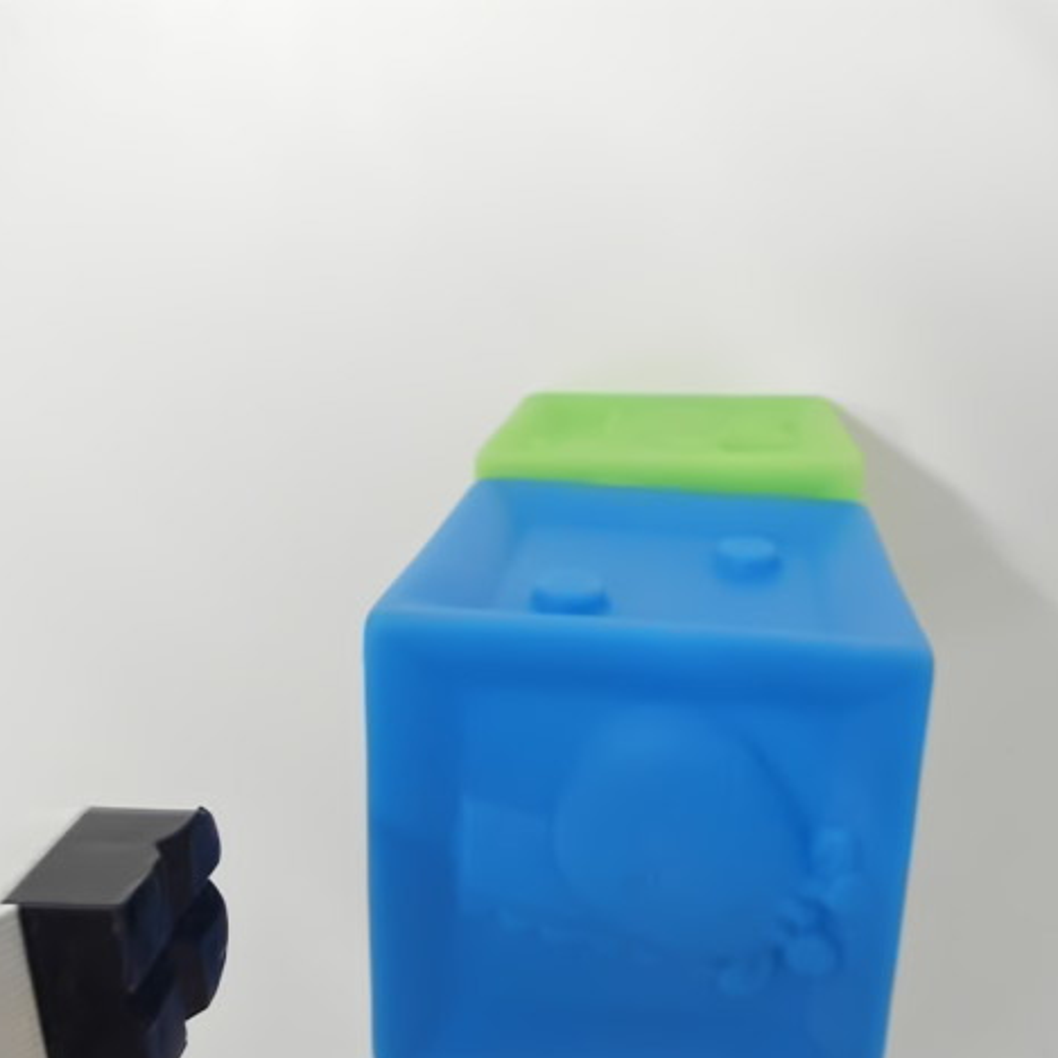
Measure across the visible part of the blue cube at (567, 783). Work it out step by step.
Physical size ≈ 5.3 cm
Edge pixels: (369, 774), (913, 800)
Size in the image = √((913 - 369)² + (800 - 774)²) = 545 px
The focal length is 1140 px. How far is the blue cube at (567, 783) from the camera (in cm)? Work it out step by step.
Distance from the camera = focal length × physical size / size in the image = 1140 × 5.3 / 545 = 11.1 cm
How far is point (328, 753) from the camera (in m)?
0.222
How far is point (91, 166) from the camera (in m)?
0.192
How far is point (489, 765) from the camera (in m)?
0.111
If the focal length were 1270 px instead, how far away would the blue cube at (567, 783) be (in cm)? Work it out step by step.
Distance from the camera = focal length × physical size / size in the image = 1270 × 5.3 / 545 = 12.4 cm
